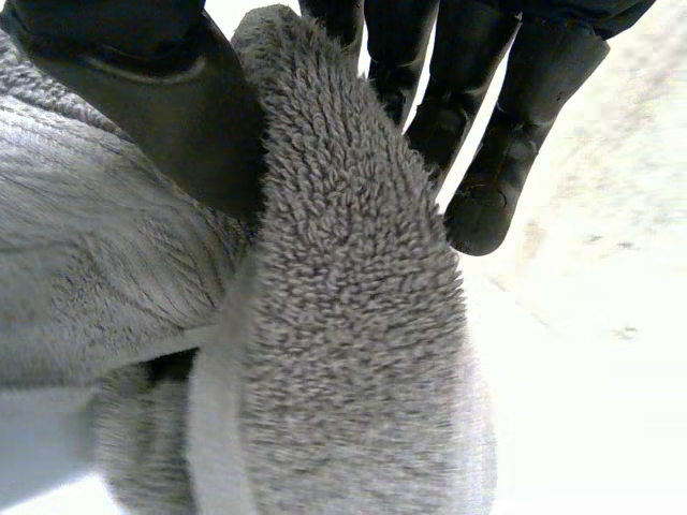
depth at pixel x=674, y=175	56 centimeters.
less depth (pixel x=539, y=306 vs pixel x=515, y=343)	Pixel x=515, y=343.
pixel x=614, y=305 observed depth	60 centimeters.
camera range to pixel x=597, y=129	61 centimeters.
